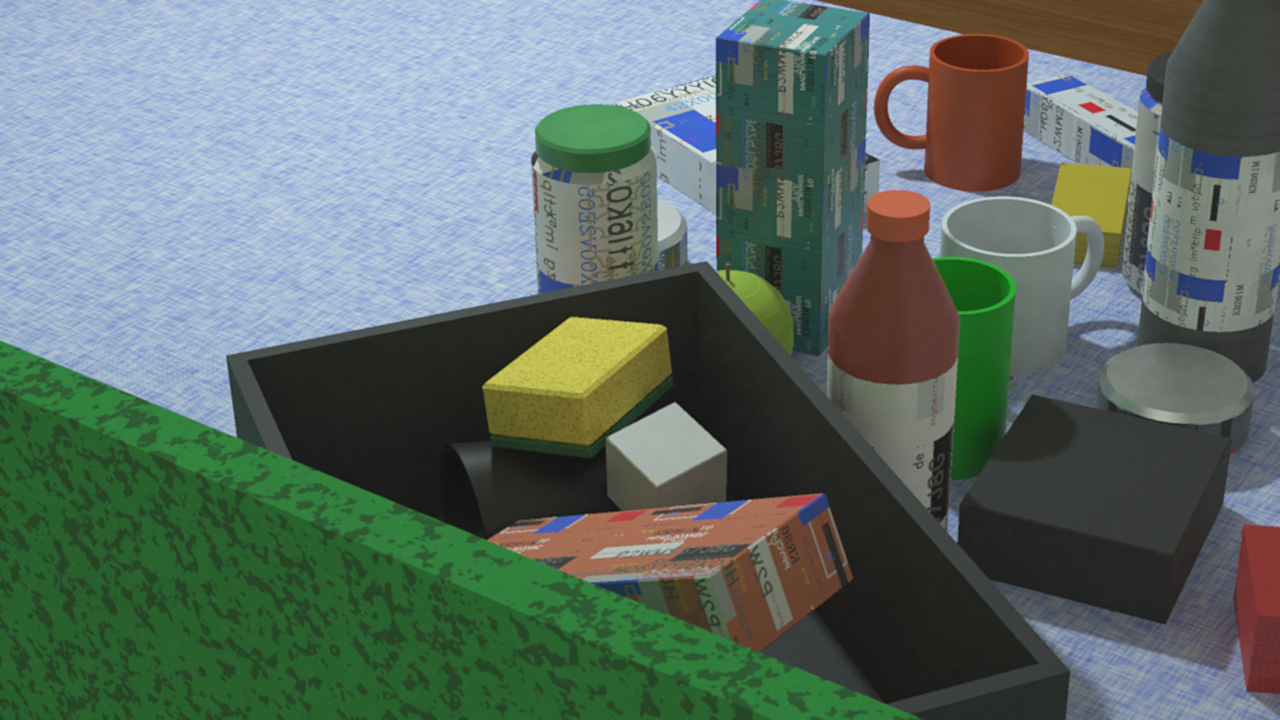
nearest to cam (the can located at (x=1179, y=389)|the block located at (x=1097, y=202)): the can
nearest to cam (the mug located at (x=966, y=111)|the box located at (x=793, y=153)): the box
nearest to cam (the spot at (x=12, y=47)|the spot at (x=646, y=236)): the spot at (x=646, y=236)
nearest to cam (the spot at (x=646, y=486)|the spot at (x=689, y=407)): the spot at (x=646, y=486)
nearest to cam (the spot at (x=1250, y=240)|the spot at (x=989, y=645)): the spot at (x=989, y=645)
